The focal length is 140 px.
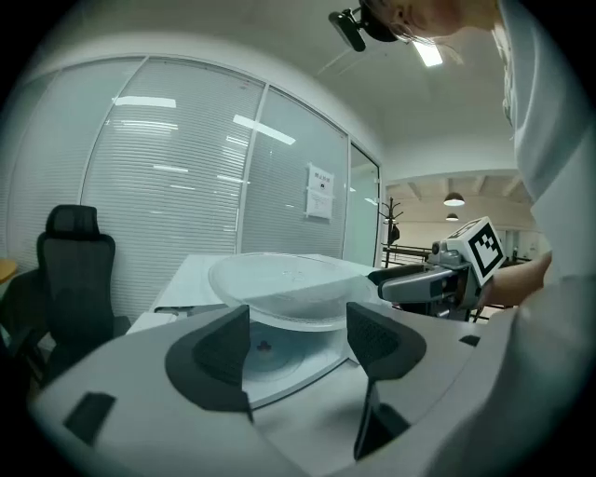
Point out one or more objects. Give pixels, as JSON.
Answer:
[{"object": "plate", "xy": [278, 285]}]

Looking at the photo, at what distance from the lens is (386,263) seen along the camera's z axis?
183.1cm

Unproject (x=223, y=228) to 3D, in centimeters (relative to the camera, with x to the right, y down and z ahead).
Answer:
(-46.4, -4.8, 79.8)

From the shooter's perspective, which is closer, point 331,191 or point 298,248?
point 298,248

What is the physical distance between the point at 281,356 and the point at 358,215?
5.478 feet

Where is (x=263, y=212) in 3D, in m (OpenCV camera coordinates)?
(-0.246, -0.163, 0.941)

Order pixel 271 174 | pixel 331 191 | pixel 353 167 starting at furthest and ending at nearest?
pixel 353 167
pixel 331 191
pixel 271 174

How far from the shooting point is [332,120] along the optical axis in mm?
1244

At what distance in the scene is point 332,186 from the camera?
1.307m

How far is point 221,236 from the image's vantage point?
0.794 metres

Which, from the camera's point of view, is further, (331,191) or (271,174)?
(331,191)

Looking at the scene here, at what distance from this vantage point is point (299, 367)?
0.245 meters

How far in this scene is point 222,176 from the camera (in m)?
0.763

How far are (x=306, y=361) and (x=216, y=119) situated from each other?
4.153ft

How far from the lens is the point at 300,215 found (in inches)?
44.13

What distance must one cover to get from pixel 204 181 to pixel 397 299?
0.965m

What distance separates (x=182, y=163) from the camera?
617 millimetres

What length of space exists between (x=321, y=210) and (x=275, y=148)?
64.2 centimetres
